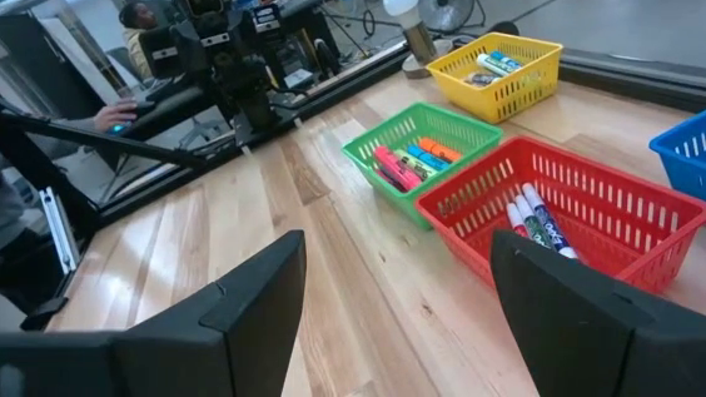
Q: Which of the two, the pink highlighter at (x=401, y=173) or the red basket at (x=629, y=221), is closer to the fingers of the gripper?
A: The red basket
Q: how far in front of the tool tip is the yellow basket at (x=506, y=97), along the approach
Roughly is fine.
A: 37 centimeters
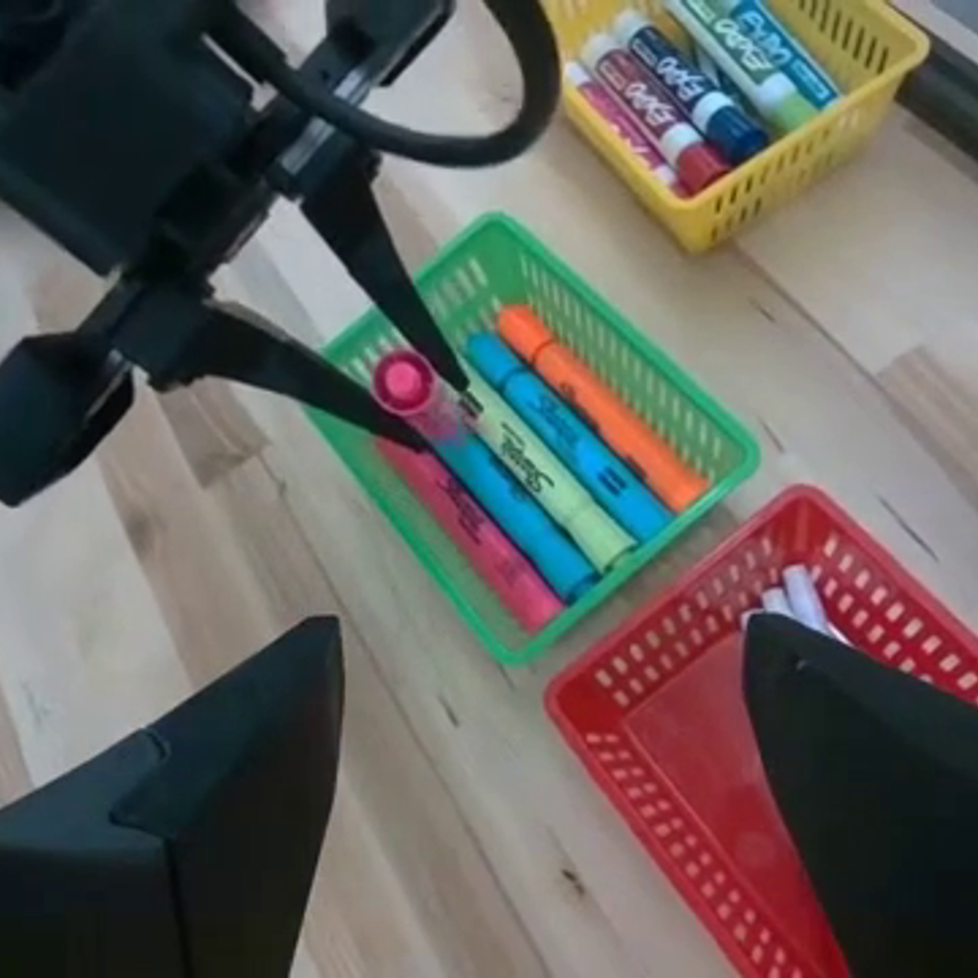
Q: how far in front of the tool tip is the red basket at (x=647, y=704), along the approach
Roughly is fine.
A: 18 centimeters
